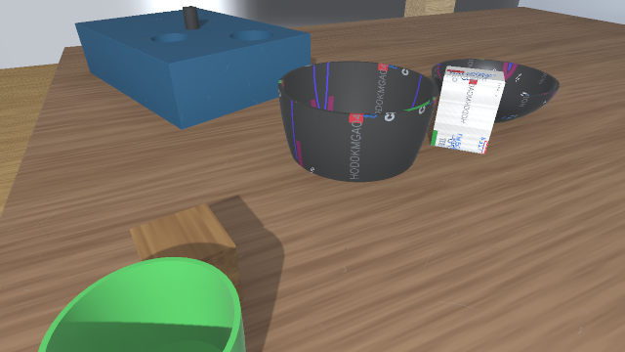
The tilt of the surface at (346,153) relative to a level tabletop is 81°.
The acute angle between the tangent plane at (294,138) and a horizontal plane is 80°.
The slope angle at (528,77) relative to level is 69°.
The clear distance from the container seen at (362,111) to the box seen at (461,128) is 0.6 cm.
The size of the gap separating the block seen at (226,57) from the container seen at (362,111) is 6.1 cm.
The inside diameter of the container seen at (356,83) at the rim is 9.6 cm.
